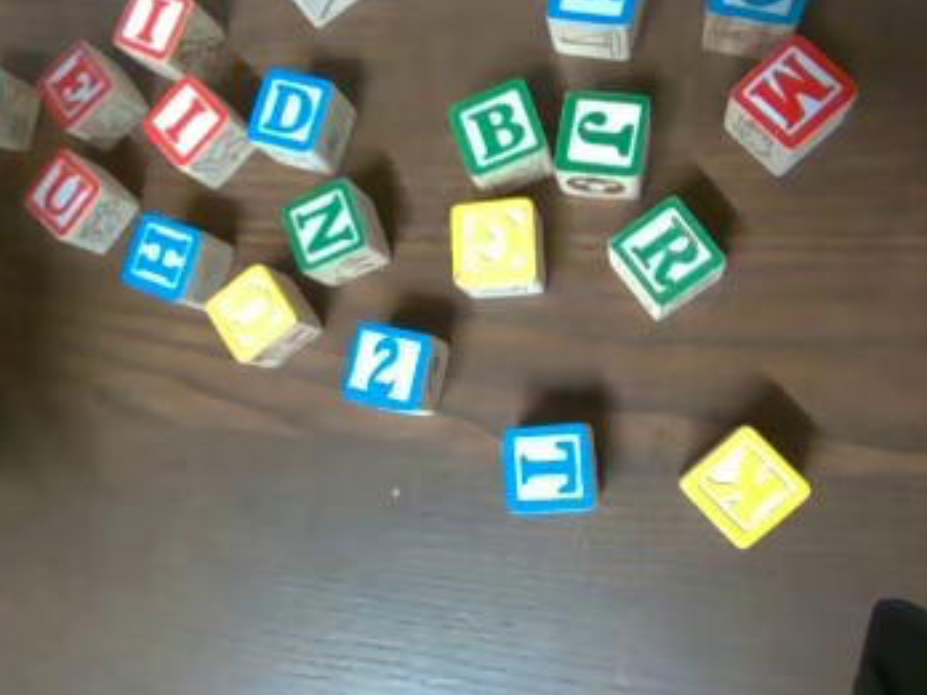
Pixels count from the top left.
Suppose the wooden block near (792, 97) is dragged straight away from the yellow-faced wooden cube near (496, 227). Which way does it move in the camera's view, right or left? Answer: right
Consider two statements: the wooden block near (792, 97) is to the right of the blue-lettered cube near (598, 1), and the wooden block near (792, 97) is to the left of the blue-lettered cube near (598, 1). Which statement holds, the second claim or the first claim? Answer: the first claim
If this image were projected onto a thin translucent screen, which side of the yellow cube near (747, 485) would the yellow-faced wooden cube near (496, 227) seem to be on, right or left, to someone standing beside the projector? Answer: left
When the yellow cube near (747, 485) is dragged toward the photo's centre, which side of it leads, left or right? Answer: left
